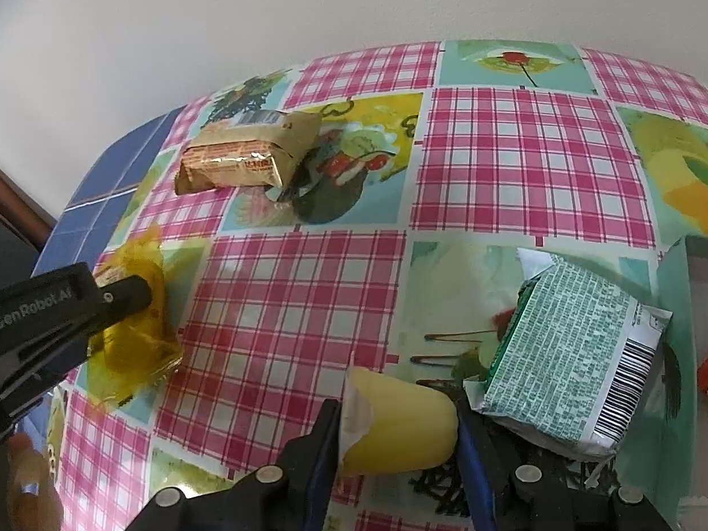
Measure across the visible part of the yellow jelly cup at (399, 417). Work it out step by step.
Physical span ≈ 3.0 cm
Edge pixels: (395, 473), (402, 380)
Span in the image = √((402 − 395)² + (473 − 380)²) = 93 px
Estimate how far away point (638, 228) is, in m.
0.134
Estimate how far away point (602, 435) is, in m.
0.088
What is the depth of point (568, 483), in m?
0.105
